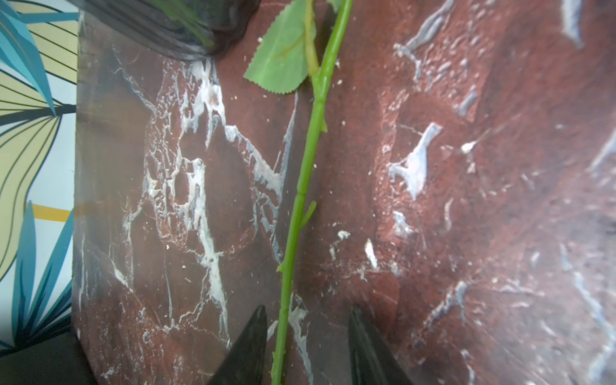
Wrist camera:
end effector to the long green stem at (321, 78) axial	1.3 inches
the long green stem at (321, 78) alignment move from the gripper's centerline	right 0.2 inches, up 3.4 inches
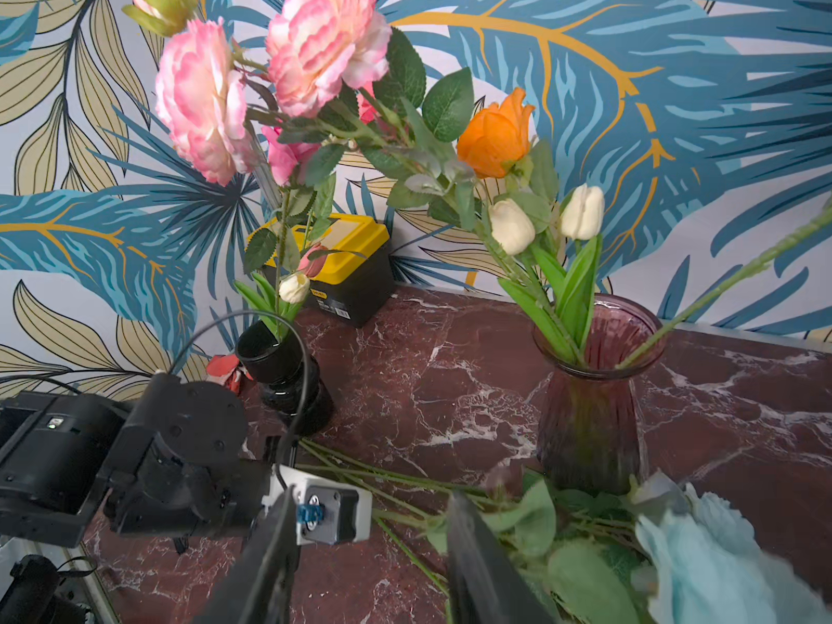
end effector to the vase at (271, 358) axial	13.8 inches
the pale rose at (326, 40) alignment move from the gripper's centerline	left 0.9 inches, up 4.7 inches
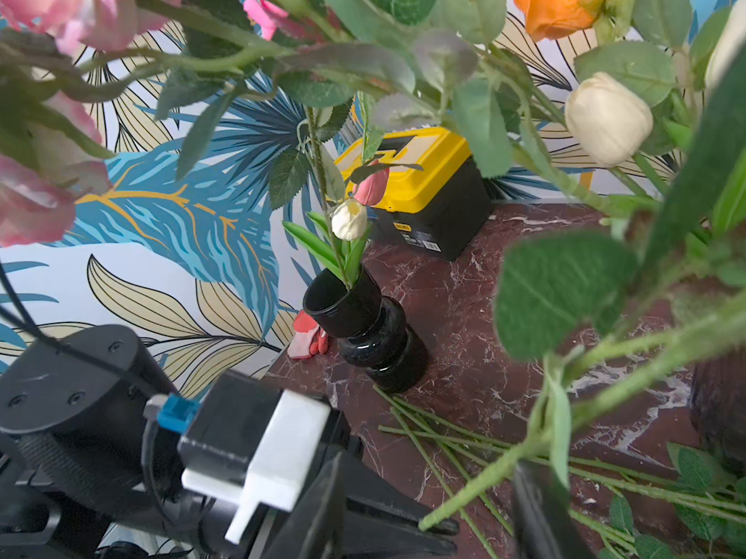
end effector to the white bloom at (608, 116) axial	5.5 inches
the white bloom at (608, 116) alignment move from the gripper's centerline	right 3.7 inches, up 2.6 inches
